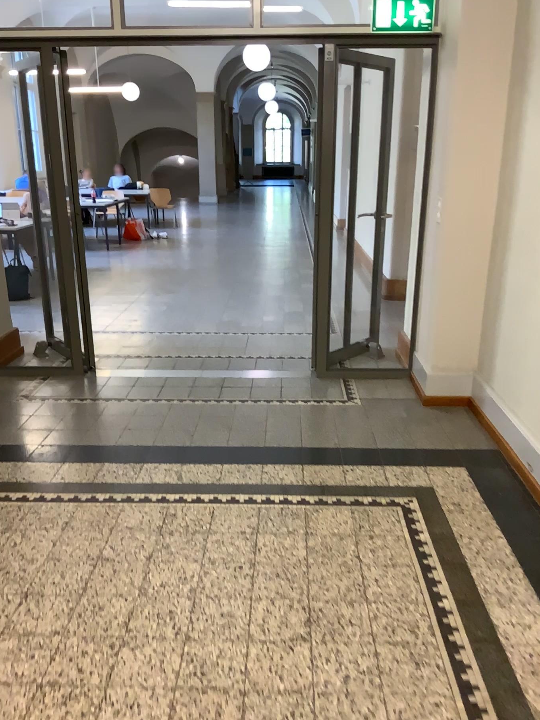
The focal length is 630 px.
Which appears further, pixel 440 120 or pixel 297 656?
pixel 440 120

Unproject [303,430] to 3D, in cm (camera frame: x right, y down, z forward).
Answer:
(19, 40, 358)

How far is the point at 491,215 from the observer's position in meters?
3.58

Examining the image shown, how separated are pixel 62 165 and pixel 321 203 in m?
1.72

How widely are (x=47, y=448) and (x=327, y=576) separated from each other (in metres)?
1.75

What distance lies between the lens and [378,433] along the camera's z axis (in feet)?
11.6

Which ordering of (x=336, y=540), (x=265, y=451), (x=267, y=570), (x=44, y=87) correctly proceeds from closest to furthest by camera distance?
(x=267, y=570) → (x=336, y=540) → (x=265, y=451) → (x=44, y=87)

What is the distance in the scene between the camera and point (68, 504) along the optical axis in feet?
9.32

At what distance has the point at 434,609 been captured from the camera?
2.19 meters

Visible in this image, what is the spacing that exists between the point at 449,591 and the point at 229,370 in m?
2.54

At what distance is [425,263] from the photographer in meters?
4.04

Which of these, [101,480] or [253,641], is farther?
[101,480]

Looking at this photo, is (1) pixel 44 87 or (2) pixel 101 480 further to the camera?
(1) pixel 44 87

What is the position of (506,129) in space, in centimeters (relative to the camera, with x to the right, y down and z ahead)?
(125, -122, 336)

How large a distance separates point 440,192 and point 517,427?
56.7 inches

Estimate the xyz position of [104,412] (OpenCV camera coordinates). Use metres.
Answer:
(-1.00, 0.31, 3.81)

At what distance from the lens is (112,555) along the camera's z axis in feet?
8.13

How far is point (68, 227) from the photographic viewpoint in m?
4.50

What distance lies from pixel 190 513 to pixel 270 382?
1.65m

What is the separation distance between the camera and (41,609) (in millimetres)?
2179

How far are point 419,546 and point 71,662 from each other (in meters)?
1.35

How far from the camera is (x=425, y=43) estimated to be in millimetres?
3885

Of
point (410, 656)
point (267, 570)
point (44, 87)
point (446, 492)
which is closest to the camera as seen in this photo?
point (410, 656)
